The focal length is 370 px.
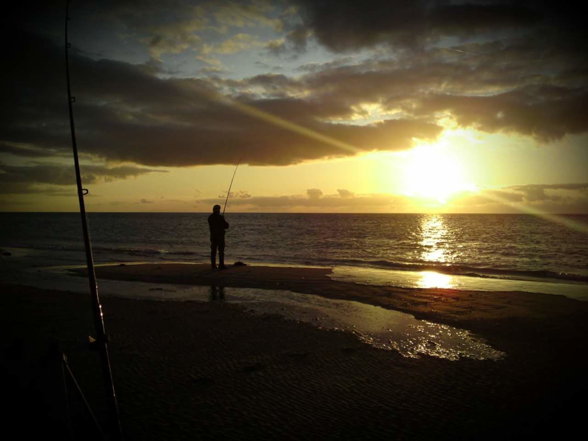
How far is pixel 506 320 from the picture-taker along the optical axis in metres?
8.38

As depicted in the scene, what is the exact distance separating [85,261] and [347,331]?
2004 cm

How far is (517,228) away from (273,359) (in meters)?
78.5

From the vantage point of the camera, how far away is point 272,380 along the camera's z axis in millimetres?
5039

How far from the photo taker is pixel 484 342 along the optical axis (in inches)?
273

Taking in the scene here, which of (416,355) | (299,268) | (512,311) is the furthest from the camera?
(299,268)

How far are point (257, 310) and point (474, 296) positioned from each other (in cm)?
691

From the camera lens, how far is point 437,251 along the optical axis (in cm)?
3375

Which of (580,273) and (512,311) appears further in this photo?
(580,273)

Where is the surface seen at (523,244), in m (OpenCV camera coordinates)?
(23.66, 2.48, 37.78)

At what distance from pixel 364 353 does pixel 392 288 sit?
7.02m

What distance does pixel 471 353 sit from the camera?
6.27 meters

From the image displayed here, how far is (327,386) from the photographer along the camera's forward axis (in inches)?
194

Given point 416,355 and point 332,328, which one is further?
point 332,328

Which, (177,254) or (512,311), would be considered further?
(177,254)

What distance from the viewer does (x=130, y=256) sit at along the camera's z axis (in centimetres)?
2577

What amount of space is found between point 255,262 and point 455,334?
17206 mm

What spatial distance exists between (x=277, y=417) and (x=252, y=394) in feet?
1.91

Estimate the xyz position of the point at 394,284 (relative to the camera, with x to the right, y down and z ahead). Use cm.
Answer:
(392, 248, 1429)

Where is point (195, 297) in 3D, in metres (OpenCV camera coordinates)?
(-2.87, 2.25, 10.70)

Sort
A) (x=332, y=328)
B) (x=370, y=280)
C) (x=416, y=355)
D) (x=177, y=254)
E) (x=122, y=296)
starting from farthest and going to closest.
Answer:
(x=177, y=254) → (x=370, y=280) → (x=122, y=296) → (x=332, y=328) → (x=416, y=355)

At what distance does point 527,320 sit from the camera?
8352 millimetres

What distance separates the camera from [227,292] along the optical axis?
1166cm
